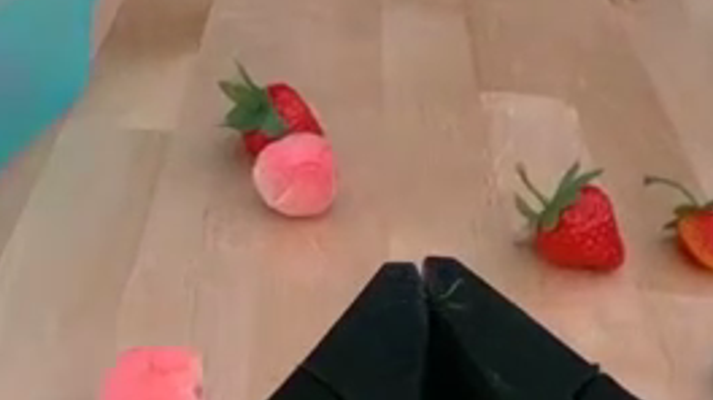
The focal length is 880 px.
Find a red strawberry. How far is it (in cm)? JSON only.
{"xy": [576, 231], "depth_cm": 32.6}
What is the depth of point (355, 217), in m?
0.351
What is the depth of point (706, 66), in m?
0.484
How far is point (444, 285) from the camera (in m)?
0.096
